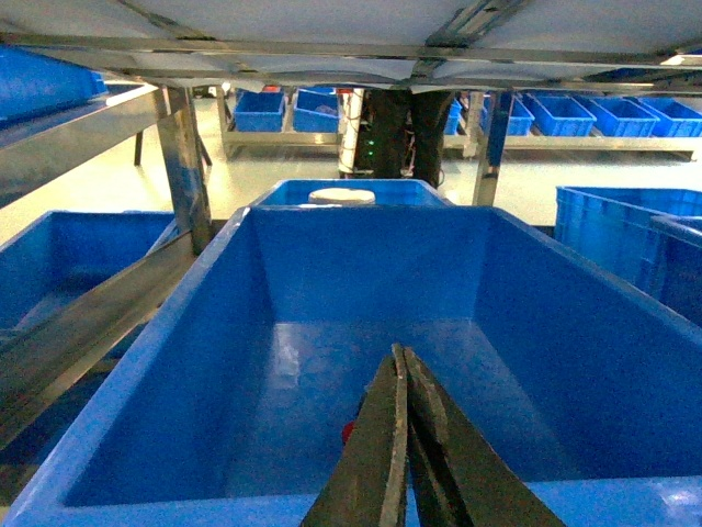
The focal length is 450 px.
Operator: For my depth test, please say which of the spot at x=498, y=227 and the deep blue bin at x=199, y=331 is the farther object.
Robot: spot at x=498, y=227
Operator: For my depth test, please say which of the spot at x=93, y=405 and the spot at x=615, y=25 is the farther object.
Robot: spot at x=615, y=25
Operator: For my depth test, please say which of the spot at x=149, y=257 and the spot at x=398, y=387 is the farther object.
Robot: spot at x=149, y=257
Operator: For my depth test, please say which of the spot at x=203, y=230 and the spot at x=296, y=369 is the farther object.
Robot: spot at x=203, y=230
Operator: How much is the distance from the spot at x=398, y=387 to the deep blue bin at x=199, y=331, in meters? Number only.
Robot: 0.269
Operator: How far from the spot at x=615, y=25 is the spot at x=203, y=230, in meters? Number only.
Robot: 0.868
